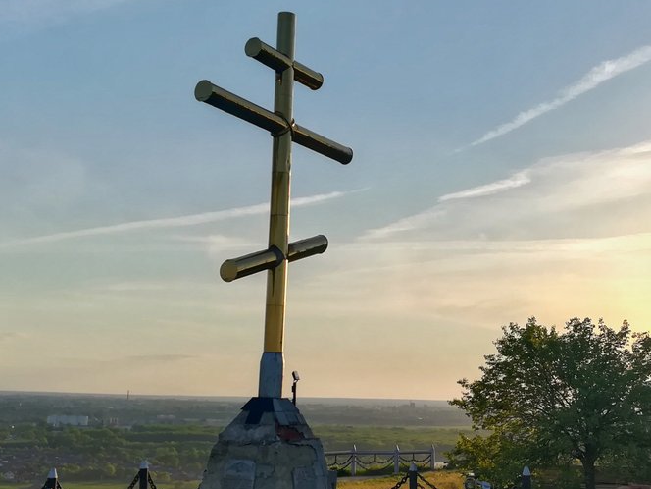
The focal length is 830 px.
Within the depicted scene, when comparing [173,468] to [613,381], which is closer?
[613,381]

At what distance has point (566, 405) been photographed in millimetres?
17262

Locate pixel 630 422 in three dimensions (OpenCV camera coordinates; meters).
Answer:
(6.23, 3.64, 16.41)

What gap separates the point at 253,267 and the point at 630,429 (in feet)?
27.5

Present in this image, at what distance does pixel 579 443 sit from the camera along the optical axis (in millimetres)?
16969

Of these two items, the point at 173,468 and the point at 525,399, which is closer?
the point at 525,399

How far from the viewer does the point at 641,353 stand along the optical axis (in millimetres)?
17790

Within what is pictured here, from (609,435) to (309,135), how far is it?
8.51 m

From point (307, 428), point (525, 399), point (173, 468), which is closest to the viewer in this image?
point (307, 428)

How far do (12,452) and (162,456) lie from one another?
12.9 meters

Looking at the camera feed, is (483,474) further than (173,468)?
No

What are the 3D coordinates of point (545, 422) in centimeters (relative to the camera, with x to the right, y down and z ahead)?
(456, 369, 1683)

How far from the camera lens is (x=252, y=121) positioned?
1461cm

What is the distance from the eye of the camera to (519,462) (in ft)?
55.9

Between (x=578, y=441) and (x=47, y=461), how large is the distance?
64.0m

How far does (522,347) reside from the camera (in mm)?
18156

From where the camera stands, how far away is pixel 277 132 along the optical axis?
1504cm

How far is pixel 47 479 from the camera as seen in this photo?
1497 cm

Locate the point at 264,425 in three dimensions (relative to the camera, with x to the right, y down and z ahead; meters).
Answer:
(-1.02, 3.09, 14.43)

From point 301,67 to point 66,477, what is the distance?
58.1 m

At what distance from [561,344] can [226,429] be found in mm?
7425

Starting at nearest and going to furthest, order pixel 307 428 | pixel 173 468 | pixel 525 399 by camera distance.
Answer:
1. pixel 307 428
2. pixel 525 399
3. pixel 173 468

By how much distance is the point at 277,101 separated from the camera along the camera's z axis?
15.1m
